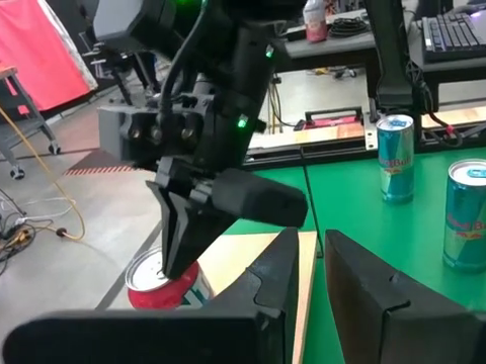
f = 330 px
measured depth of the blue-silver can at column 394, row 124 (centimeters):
48
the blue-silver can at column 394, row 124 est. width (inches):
2
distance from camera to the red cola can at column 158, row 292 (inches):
11
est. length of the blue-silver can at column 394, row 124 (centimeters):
14
